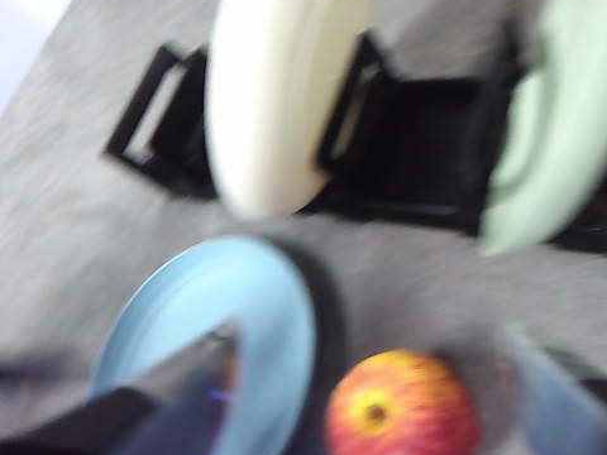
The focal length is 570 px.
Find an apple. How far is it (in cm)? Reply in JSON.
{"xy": [402, 417], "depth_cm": 26.6}
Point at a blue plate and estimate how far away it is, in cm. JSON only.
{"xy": [225, 278], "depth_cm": 44.5}
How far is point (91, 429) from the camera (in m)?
0.081
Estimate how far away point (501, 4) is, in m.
0.443
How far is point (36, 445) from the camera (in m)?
0.063
